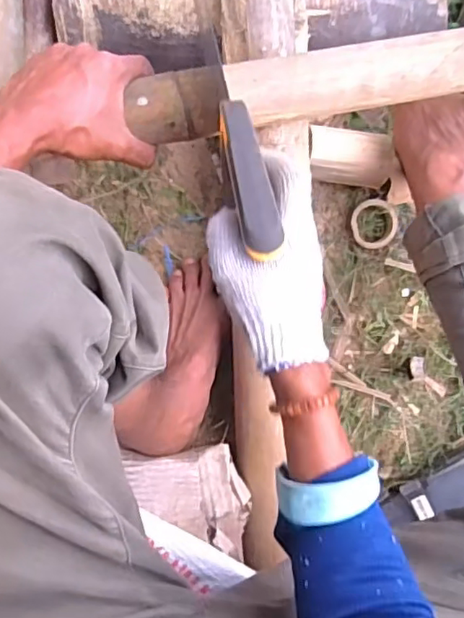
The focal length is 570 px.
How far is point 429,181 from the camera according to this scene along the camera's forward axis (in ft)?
1.931

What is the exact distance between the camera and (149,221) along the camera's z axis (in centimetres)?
70.0

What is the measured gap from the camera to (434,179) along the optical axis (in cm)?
58.4

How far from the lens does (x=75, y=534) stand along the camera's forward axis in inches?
13.84

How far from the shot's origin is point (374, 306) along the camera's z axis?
2.433ft

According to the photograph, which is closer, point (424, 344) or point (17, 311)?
point (17, 311)

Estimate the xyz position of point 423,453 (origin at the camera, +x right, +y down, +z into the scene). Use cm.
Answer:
(25.5, 19.3, 75.4)

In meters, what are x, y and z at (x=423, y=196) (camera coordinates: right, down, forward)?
(0.205, -0.120, 0.601)

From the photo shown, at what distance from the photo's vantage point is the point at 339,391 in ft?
2.416

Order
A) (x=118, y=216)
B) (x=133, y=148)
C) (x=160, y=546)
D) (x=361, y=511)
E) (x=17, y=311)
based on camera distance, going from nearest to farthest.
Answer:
(x=17, y=311) → (x=361, y=511) → (x=133, y=148) → (x=160, y=546) → (x=118, y=216)

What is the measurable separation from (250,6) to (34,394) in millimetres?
436

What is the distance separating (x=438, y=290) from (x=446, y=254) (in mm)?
39

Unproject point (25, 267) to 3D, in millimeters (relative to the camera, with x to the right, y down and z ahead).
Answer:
(-91, -18, 256)

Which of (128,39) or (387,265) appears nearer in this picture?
(128,39)

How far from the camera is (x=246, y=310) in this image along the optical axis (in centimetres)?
39.1

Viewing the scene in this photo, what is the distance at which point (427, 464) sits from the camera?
2.454 ft

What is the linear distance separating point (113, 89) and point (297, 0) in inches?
9.79

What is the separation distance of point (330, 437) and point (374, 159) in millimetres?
403

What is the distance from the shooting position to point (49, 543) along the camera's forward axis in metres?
0.360

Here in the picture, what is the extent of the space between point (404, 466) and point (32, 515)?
0.555 m

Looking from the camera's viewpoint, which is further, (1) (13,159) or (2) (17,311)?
(1) (13,159)

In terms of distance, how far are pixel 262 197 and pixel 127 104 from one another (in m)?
0.189

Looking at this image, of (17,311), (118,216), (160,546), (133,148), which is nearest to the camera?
(17,311)
